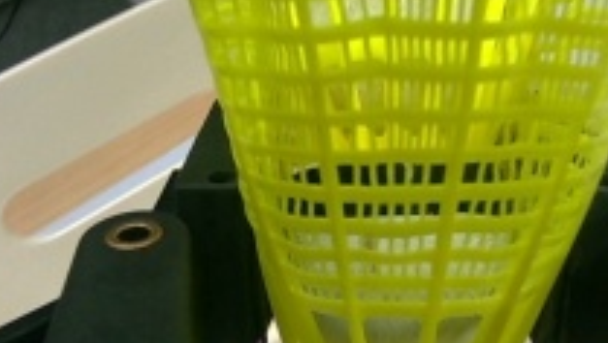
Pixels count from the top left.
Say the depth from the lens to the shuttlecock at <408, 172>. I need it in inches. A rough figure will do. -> Approximately 3 in.
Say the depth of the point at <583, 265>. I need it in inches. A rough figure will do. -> Approximately 3 in.
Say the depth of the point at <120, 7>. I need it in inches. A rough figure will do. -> Approximately 60 in.
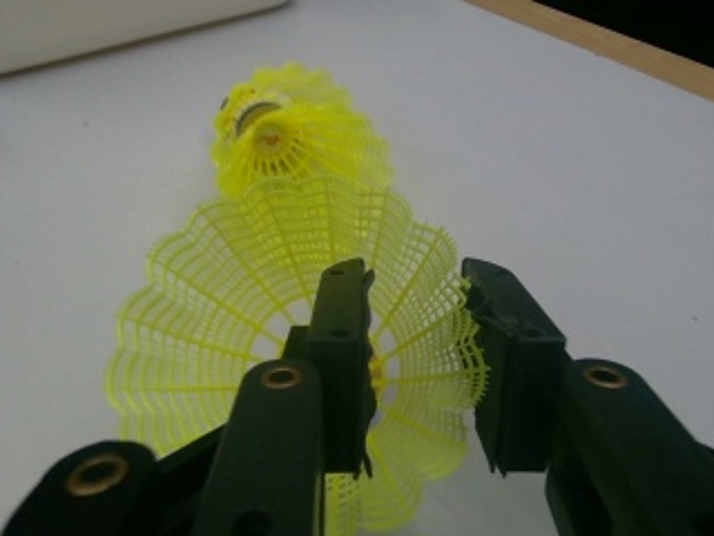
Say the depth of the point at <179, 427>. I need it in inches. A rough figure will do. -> Approximately 5 in.
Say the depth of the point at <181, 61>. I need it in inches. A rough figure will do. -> Approximately 12 in.
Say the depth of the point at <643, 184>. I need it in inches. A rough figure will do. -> Approximately 9 in.
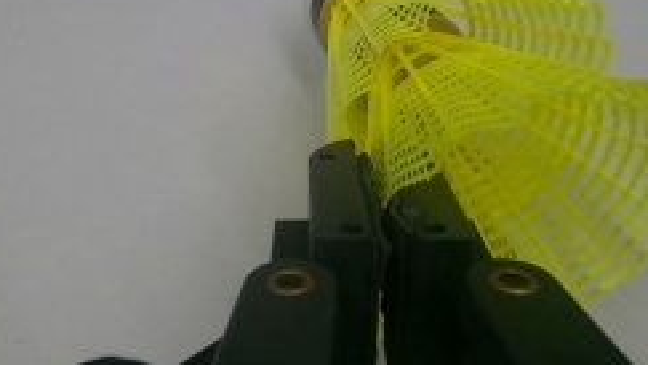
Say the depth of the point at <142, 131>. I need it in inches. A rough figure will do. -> Approximately 6 in.
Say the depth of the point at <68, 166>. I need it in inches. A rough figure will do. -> Approximately 6 in.
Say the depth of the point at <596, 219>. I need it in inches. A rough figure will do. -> Approximately 5 in.
